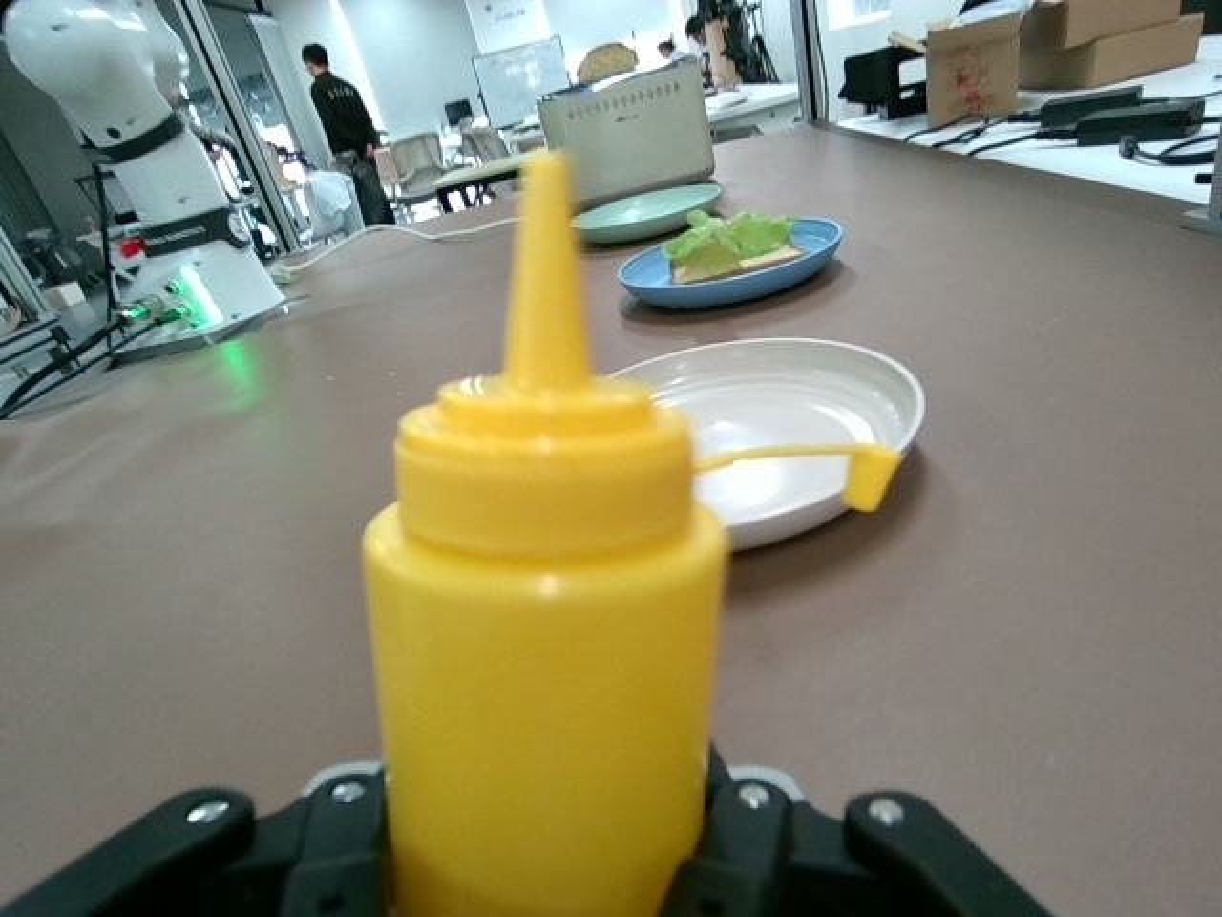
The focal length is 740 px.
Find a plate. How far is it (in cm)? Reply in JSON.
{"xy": [766, 390], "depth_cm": 42.1}
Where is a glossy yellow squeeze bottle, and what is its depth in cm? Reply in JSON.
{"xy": [545, 562], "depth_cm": 8.6}
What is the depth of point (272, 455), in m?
0.53
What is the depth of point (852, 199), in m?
0.83
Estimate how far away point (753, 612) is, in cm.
27.5
